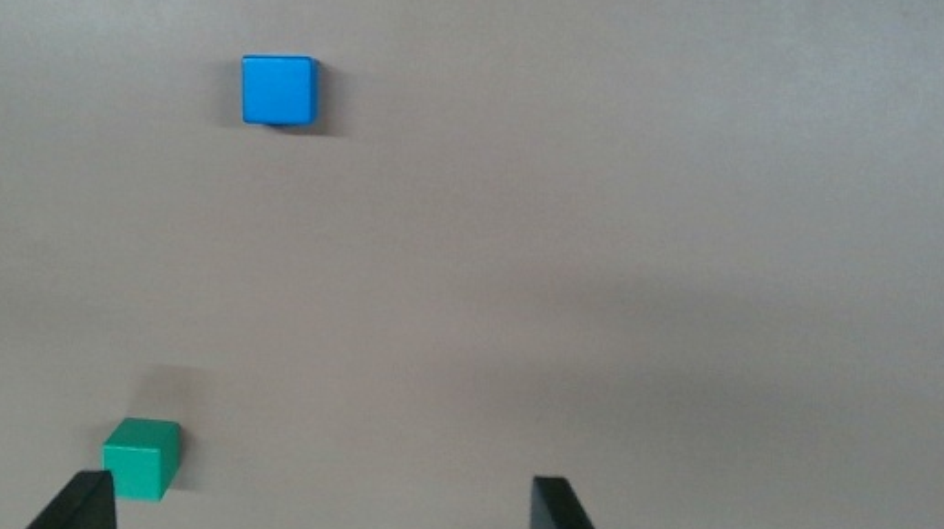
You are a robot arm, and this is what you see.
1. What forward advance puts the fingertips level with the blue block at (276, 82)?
Estimated 37.2 centimeters.
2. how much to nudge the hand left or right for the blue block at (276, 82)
About 5.9 centimeters to the left, I think.
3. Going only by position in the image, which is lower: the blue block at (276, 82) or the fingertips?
The fingertips are lower in the image.
